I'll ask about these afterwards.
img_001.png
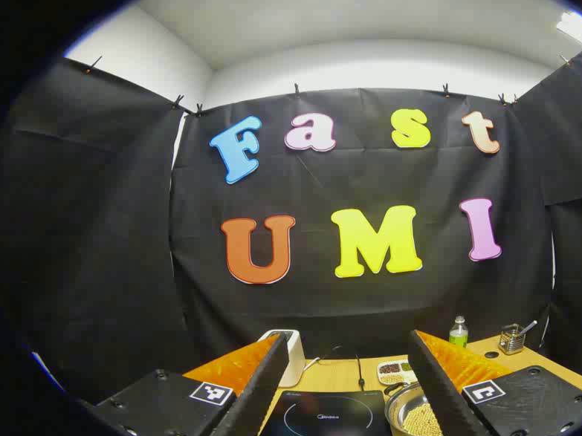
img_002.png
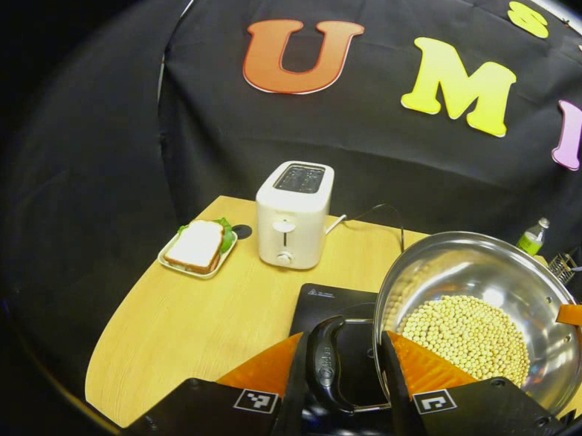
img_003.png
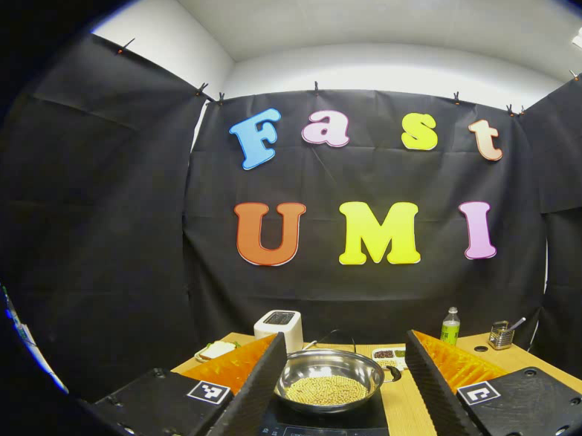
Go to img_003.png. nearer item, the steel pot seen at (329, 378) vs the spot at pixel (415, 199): steel pot seen at (329, 378)
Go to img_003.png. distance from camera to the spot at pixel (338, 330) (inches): 34.0
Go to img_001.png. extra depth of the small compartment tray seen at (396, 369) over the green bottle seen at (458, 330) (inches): 2.9
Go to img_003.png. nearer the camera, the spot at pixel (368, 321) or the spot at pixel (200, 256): spot at pixel (368, 321)
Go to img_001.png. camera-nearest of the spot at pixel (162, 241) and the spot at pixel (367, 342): spot at pixel (367, 342)
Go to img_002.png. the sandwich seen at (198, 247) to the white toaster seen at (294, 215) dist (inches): 7.6
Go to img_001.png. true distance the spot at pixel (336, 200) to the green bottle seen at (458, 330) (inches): 26.6
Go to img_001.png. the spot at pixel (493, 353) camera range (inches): 17.1
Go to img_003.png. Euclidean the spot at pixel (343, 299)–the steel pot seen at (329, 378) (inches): 18.5
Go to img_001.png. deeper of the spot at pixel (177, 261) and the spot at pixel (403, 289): spot at pixel (177, 261)
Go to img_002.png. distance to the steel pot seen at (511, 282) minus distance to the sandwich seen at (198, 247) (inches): -9.5
